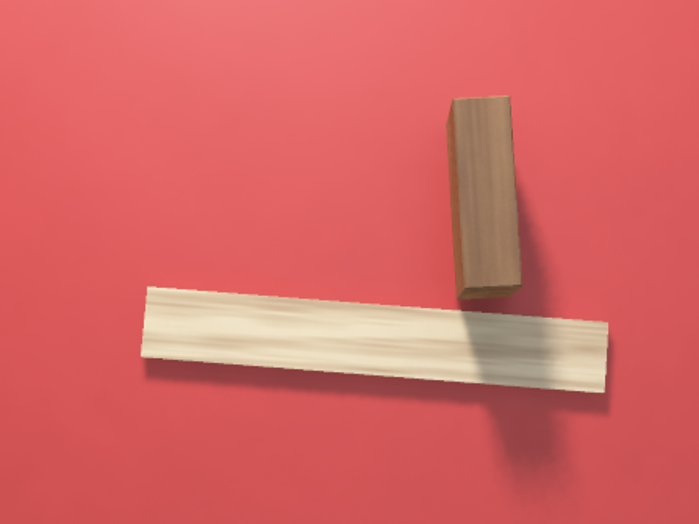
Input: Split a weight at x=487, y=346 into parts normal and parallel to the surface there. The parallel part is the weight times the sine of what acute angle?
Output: ~0°
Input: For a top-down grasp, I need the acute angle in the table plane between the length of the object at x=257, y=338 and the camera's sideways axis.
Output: ~5°
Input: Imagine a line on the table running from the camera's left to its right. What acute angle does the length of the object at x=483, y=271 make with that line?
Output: ~87°
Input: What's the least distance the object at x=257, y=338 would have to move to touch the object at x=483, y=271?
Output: ~0.6 cm
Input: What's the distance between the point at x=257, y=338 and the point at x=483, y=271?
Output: ~11.2 cm
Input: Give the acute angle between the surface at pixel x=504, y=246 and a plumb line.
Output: ~90°
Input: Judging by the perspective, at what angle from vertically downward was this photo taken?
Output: ~9°
